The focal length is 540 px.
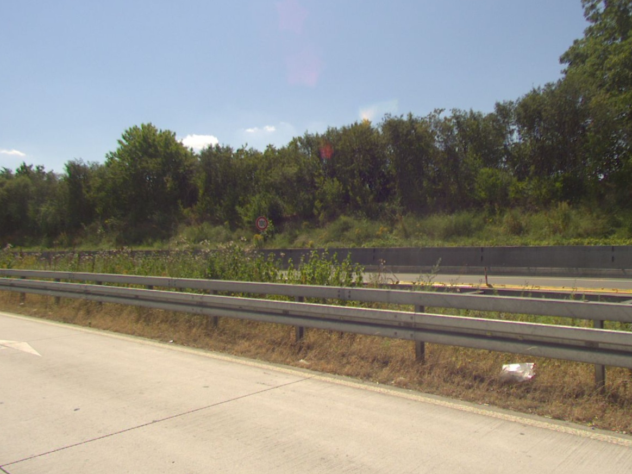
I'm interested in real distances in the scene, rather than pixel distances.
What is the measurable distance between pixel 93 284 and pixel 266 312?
6652mm

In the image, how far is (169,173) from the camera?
41.1 m

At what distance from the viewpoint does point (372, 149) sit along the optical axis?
29336 millimetres

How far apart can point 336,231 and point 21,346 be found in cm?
2043

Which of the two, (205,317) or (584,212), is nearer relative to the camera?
(205,317)

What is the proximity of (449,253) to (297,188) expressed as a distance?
1204cm

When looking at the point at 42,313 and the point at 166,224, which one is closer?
the point at 42,313

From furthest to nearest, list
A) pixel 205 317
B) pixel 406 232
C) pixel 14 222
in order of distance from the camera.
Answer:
pixel 14 222 > pixel 406 232 > pixel 205 317

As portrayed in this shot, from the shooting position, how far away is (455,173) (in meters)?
25.5

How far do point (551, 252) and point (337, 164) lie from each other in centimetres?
1495

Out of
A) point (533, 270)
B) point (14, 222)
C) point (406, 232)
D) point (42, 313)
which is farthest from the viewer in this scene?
point (14, 222)

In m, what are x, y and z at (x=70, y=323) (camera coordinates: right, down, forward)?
(-4.80, 1.64, 10.90)

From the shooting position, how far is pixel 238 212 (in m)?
33.6

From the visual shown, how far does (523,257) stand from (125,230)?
31.2 m

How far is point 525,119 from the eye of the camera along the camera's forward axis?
24.1 m

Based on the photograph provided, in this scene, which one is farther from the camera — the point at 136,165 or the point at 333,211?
the point at 136,165

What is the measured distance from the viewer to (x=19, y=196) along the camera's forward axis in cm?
5138

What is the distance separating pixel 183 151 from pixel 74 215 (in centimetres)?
1154

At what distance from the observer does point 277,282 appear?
946 cm

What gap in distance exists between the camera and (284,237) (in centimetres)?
3062

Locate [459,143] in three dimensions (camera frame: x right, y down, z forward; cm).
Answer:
(755, -479, 2812)

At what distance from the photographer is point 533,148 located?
25.6 m

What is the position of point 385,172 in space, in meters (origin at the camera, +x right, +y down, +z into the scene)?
(3.65, -3.30, 28.32)
